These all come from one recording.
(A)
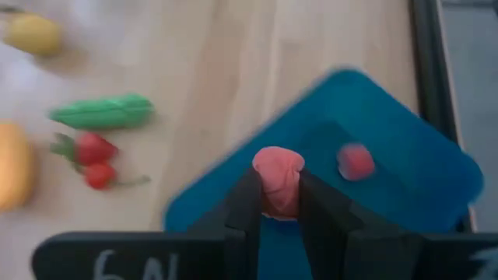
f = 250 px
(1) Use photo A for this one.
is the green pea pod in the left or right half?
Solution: left
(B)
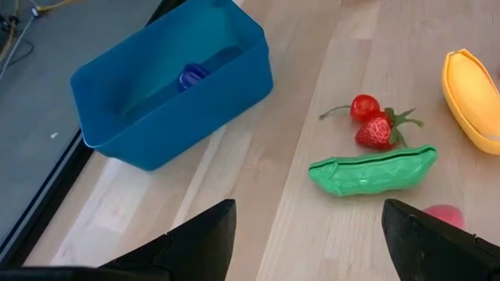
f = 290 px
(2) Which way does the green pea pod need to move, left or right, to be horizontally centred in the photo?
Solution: left
